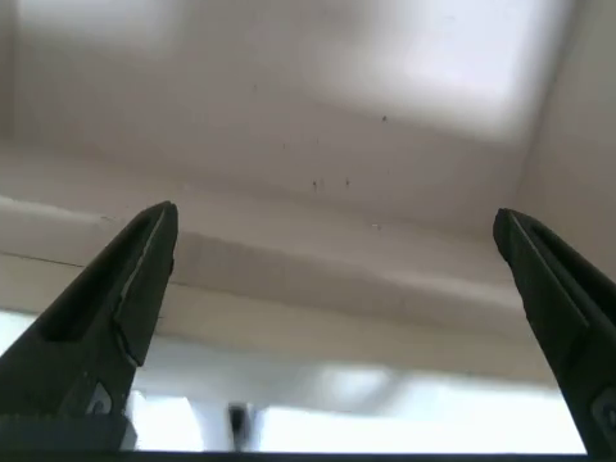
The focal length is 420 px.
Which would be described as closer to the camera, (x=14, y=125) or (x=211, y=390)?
(x=211, y=390)

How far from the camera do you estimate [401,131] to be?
0.856ft

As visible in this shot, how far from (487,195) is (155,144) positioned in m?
0.21

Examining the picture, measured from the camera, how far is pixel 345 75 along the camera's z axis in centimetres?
25.3

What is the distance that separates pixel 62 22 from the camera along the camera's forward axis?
0.785 feet

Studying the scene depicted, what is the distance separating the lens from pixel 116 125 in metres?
0.25

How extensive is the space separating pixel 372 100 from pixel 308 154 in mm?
51

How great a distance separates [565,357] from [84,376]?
100 mm

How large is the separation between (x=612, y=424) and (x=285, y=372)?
83 millimetres

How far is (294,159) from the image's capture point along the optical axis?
262 millimetres

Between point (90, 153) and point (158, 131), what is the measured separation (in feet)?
0.14

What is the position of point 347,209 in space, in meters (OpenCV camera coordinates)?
(0.025, -0.014, 0.269)

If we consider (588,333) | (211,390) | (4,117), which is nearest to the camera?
(588,333)

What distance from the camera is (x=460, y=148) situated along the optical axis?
264 millimetres

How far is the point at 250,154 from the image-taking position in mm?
260

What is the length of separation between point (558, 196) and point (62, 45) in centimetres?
29.7

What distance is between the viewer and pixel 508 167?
0.27 meters

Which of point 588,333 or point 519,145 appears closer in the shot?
point 588,333

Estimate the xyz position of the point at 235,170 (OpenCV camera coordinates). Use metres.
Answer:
(-0.045, -0.038, 0.261)

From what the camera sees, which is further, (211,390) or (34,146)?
(34,146)

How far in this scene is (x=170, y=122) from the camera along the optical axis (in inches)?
10.02

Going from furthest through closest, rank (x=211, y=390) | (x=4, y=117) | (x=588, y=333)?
(x=4, y=117), (x=211, y=390), (x=588, y=333)

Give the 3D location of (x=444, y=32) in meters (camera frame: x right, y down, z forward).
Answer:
(0.082, -0.118, 0.248)
